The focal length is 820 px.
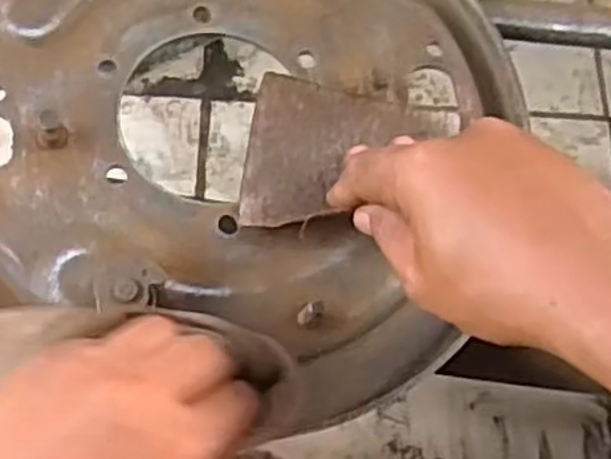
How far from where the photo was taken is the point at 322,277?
0.374 metres

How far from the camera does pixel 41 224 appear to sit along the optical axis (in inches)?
14.08

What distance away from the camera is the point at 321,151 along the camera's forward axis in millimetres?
398

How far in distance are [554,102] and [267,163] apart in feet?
1.855

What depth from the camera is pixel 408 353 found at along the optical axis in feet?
1.249

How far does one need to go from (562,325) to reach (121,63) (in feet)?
0.777

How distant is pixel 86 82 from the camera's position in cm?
38.8

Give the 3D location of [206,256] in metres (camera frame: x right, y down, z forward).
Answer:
(-0.047, 0.013, 0.370)

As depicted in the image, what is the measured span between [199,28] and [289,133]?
73 millimetres

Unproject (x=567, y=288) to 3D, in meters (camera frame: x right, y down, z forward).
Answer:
(0.079, 0.019, 0.271)

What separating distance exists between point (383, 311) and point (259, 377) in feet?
0.230

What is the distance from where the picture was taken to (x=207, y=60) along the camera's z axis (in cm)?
84.5

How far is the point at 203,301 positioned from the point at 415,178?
0.110 meters

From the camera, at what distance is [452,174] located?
0.299 m

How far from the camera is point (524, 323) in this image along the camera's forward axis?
0.280m

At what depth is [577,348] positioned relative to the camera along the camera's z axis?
0.270 m

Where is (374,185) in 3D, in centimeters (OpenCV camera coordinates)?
(2.5, -1.7, 33.3)

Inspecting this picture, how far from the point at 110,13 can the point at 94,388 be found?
210 mm
